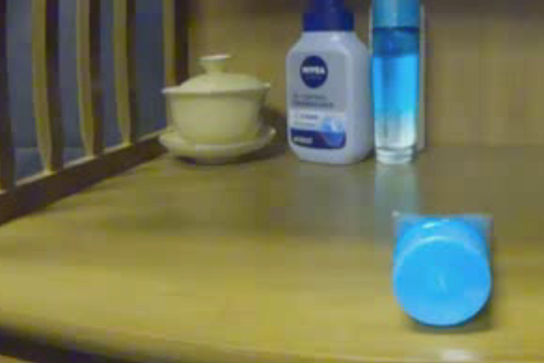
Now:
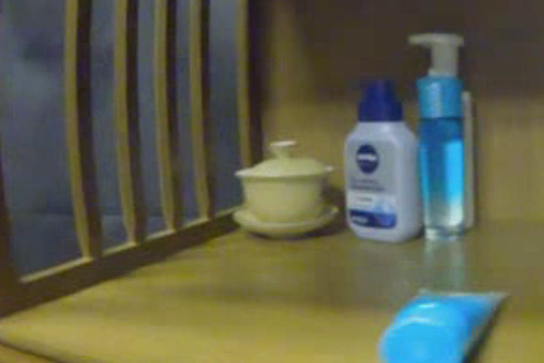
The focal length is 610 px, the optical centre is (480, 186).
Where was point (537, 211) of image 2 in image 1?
[485, 137]
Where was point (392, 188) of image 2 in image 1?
[341, 104]
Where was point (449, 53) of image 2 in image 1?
out of view
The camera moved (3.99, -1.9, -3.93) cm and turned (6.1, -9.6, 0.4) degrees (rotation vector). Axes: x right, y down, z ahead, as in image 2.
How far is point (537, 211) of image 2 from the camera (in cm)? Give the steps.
Same point in image 1: (485, 137)
Lens distortion: too large to triangulate
Estimated depth ~ 55.8 cm
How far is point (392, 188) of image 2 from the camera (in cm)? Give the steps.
Same point in image 1: (341, 104)
Lens distortion: too large to triangulate
Estimated depth ~ 47.1 cm
